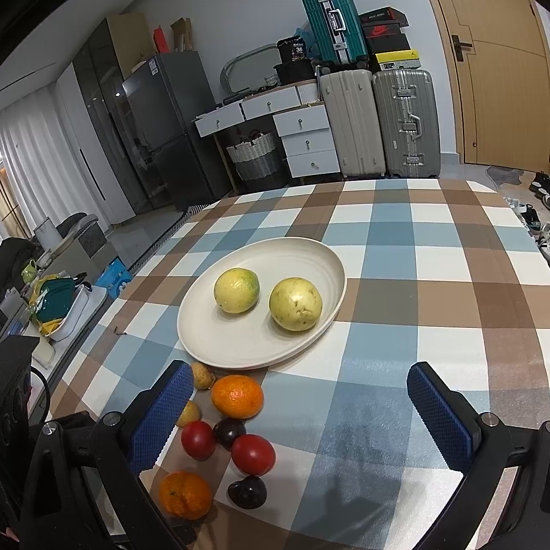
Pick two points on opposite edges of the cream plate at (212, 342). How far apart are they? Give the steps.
True size ≈ 19.0 cm
Opposite edges: (180, 340), (343, 269)
Size in pixels = √((343 - 180)² + (340 - 269)²) = 178 px
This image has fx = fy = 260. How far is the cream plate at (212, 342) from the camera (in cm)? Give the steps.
Depth = focal length · true size / size in pixels = 260 · 19.0 / 178 = 27.8 cm
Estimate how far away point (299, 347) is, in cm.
21.2
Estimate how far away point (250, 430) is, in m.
0.19
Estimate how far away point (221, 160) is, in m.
2.21
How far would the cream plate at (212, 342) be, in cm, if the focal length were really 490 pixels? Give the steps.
Depth = focal length · true size / size in pixels = 490 · 19.0 / 178 = 52.3 cm
